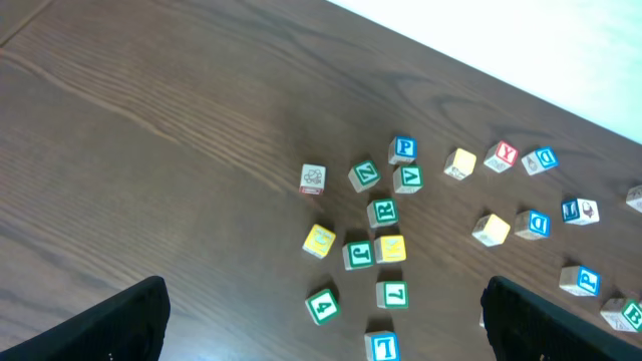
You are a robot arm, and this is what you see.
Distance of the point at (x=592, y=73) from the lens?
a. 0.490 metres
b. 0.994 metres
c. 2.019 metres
a.
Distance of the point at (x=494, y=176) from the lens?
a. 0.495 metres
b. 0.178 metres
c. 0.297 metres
a.
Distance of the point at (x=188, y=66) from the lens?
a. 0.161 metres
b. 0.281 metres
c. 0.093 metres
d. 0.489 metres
d.
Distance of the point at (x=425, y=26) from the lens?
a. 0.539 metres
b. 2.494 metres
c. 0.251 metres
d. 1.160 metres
a.
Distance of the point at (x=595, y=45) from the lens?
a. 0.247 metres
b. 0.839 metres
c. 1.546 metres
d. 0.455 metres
d.
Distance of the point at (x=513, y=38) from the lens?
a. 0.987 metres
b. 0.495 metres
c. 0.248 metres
b.
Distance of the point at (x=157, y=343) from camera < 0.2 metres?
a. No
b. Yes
b.
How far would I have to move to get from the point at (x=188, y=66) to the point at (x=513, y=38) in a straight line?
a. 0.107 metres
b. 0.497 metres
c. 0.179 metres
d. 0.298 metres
b.
